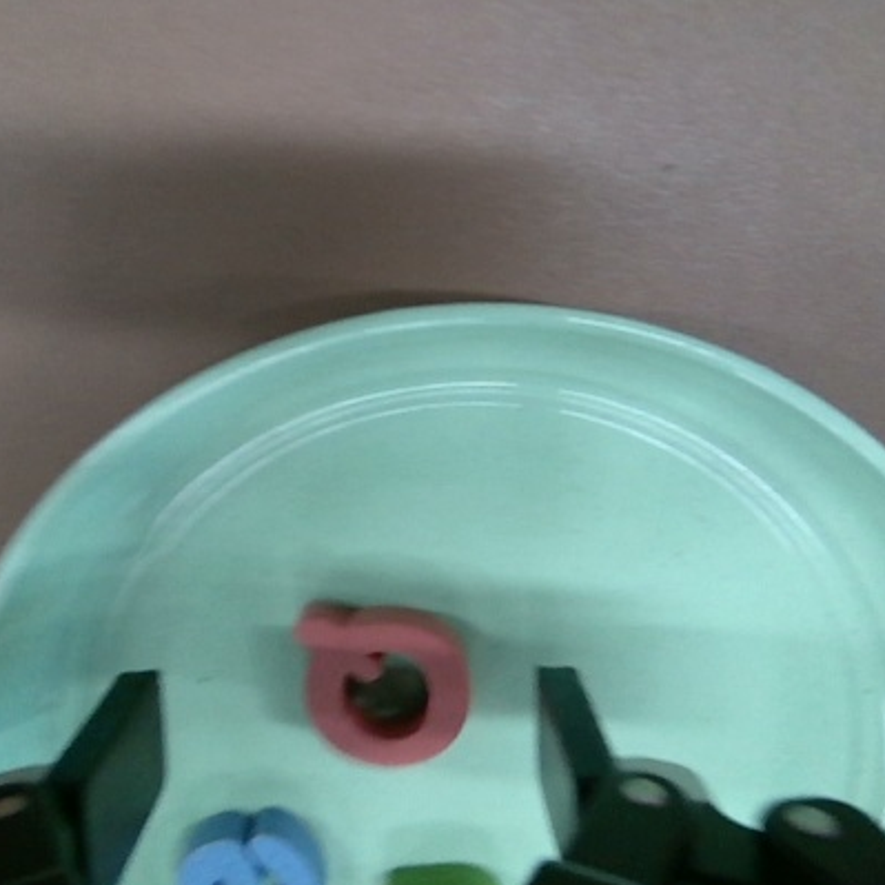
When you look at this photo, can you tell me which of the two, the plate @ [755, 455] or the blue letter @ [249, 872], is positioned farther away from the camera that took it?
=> The blue letter
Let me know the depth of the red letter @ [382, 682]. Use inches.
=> About 6.8 inches
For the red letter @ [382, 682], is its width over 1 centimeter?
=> Yes
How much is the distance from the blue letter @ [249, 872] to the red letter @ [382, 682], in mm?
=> About 51 millimeters
